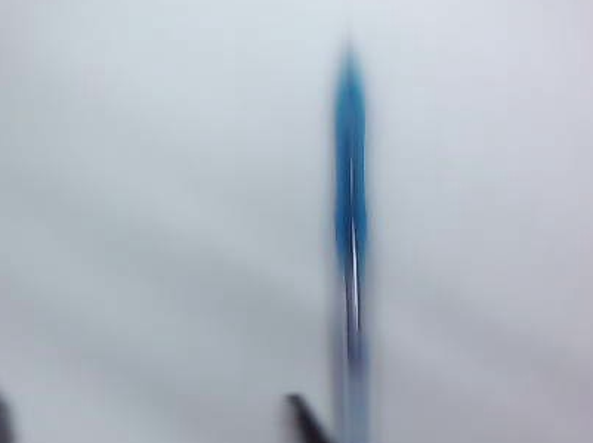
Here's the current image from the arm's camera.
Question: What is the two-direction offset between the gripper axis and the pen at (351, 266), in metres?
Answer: It's 0.053m to the right and 0.067m down in the gripper's frame.

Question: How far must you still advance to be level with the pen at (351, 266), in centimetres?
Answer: 10.5cm.

